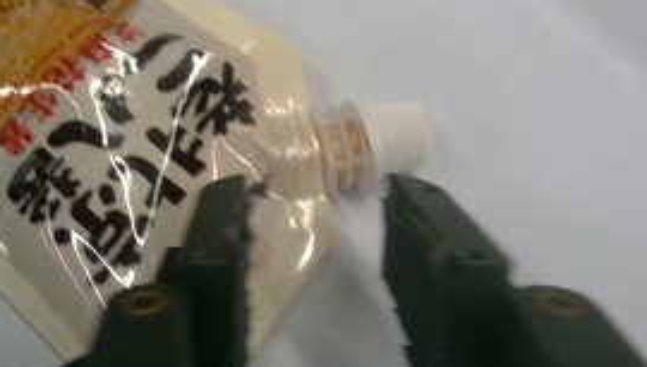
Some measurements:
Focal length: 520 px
Query: Has the spot at x=281, y=317 got more than 2.1in of space between it and the camera? Reply YES or NO.
Result: YES
Query: Has the spot at x=226, y=320 got more than 1in of space between it and the camera? Reply YES or NO.
Result: YES
Query: Has the spot at x=576, y=51 got more than 3in of space between it and the camera? Reply YES or NO.
Result: YES
